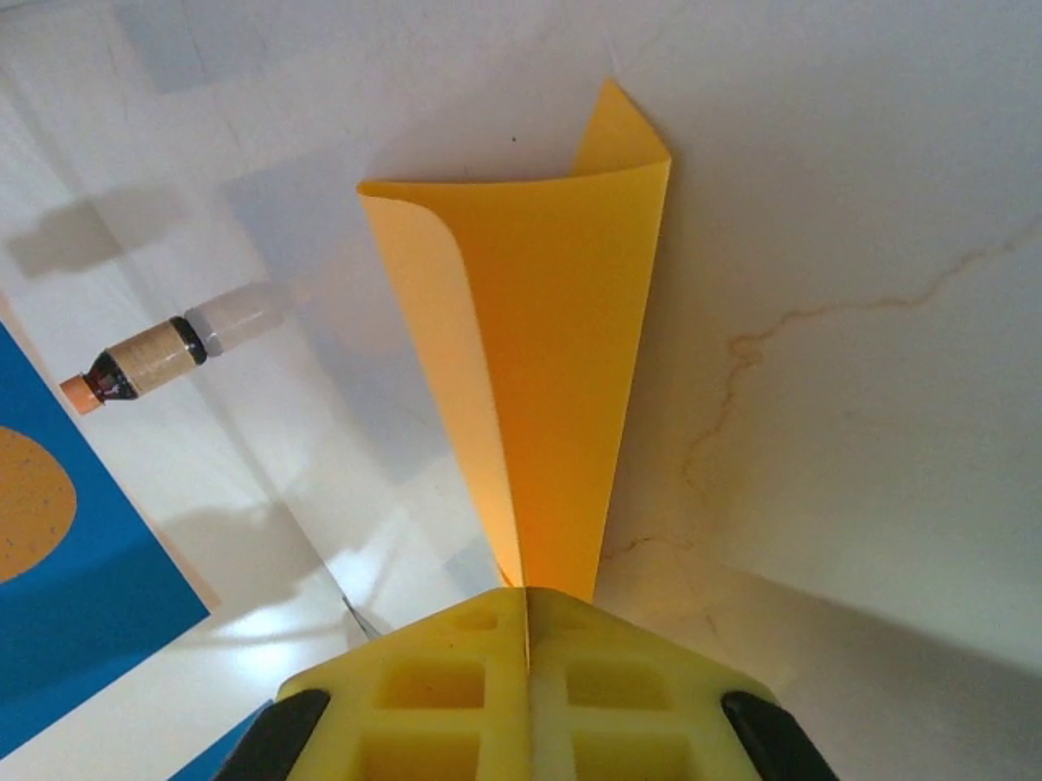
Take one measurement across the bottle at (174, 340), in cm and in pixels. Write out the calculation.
Real size ≈ 4.2 cm
Opposite edges: (165, 322), (189, 370)
Apparent size = √((189 − 165)² + (370 − 322)²) = 54 px
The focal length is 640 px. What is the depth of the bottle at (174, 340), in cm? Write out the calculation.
Depth = focal length × real size / apparent size = 640 × 4.2 / 54 = 49.8 cm
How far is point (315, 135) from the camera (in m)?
0.14
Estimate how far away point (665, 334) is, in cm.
8.5
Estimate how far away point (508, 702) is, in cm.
6.2
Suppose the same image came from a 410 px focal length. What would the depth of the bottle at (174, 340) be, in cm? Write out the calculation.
Depth = focal length × real size / apparent size = 410 × 4.2 / 54 = 31.9 cm
